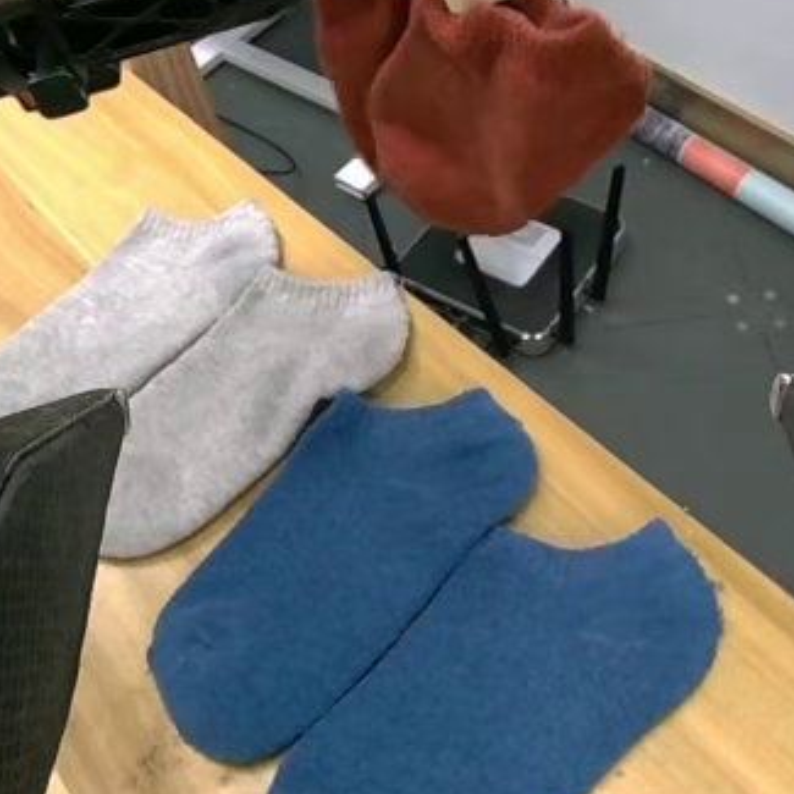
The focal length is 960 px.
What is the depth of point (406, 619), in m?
0.34
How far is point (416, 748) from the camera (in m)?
0.31
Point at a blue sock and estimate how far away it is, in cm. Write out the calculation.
Position in the image: (384, 497)
Opposite edges: (176, 722), (483, 394)
Size in pixels = √((483 − 176)² + (722 − 394)²) = 449 px
True size ≈ 16.6 cm
Depth = focal length × true size ÷ size in pixels = 960 × 16.6 ÷ 449 = 35.5 cm
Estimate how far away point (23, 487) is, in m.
0.08
